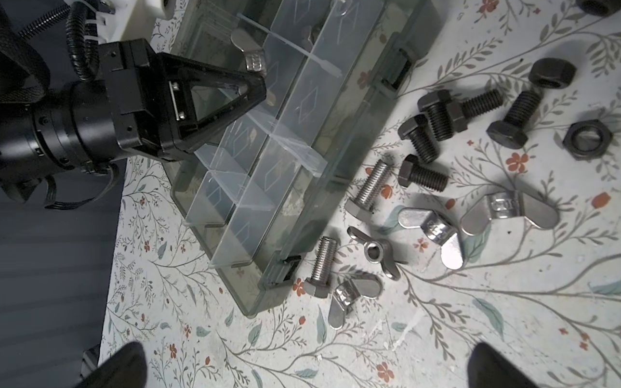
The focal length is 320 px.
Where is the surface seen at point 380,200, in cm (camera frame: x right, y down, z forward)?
(6.0, 0.5, 28.3)

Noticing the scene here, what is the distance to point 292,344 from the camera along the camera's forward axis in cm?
33.4

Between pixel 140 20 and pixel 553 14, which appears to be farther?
pixel 140 20

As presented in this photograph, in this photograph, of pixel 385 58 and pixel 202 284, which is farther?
pixel 202 284

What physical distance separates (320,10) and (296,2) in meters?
0.034

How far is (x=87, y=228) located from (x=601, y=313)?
76.7 centimetres

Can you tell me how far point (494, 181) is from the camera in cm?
22.9

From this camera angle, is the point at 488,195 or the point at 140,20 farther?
the point at 140,20

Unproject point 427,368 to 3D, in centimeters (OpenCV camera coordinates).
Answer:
(8.8, 12.2, 25.1)

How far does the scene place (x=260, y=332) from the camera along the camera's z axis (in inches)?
14.30

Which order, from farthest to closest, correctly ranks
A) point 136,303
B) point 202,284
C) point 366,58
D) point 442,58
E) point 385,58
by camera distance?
point 136,303 > point 202,284 > point 366,58 > point 442,58 > point 385,58

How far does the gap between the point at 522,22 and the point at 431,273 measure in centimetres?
18.2

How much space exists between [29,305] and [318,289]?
0.615m

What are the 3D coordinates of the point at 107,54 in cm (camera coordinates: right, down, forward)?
(-12.8, -8.3, 19.9)

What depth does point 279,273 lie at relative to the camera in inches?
11.61

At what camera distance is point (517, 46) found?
22.4 cm

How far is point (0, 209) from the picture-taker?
21.56 inches

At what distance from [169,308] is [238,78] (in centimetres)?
36.3

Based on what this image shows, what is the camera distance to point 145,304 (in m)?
0.526

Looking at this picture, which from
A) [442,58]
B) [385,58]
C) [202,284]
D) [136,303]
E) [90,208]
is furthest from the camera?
[90,208]

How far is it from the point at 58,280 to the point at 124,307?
170mm

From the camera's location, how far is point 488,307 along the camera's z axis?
0.749ft

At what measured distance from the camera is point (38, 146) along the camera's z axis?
21.6 cm
